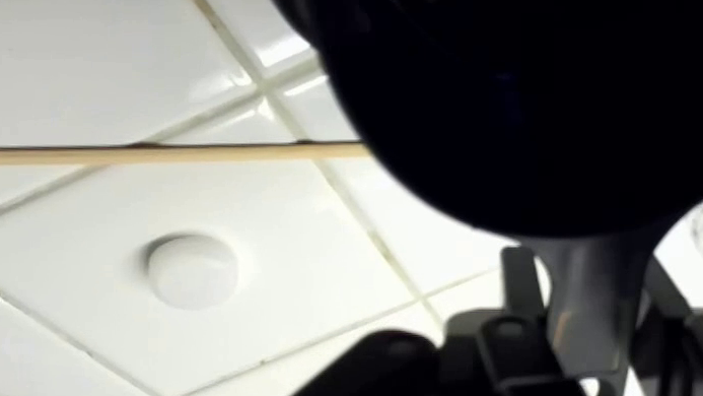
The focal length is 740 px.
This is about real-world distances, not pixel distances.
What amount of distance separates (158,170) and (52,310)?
0.073m

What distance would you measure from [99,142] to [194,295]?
0.064 meters

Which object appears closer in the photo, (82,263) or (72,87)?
(72,87)

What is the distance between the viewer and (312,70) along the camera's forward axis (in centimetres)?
20.3

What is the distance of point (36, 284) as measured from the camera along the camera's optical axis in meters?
0.249

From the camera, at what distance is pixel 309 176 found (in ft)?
0.752

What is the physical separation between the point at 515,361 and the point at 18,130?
151 mm

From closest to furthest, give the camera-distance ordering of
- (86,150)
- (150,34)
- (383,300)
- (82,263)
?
(150,34)
(86,150)
(82,263)
(383,300)

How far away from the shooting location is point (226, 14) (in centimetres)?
18.9

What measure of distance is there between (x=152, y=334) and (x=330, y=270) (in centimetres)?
6.8

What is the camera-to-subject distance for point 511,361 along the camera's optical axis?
11.3 centimetres

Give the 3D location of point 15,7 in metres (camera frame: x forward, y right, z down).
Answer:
(0.182, -0.076, -0.044)

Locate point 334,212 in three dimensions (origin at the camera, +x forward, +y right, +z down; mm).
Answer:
(242, -5, 5)

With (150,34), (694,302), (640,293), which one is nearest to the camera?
(640,293)

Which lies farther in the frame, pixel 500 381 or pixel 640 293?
pixel 640 293

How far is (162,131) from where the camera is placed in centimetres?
21.2

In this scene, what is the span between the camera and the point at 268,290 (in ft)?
0.870

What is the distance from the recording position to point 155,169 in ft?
0.724

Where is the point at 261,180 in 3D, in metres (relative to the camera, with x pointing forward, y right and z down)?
(0.228, -0.026, -0.005)

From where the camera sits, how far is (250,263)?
25.4 cm

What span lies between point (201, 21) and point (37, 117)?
2.03 inches

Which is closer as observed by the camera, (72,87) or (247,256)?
(72,87)

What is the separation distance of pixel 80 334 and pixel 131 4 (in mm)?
133
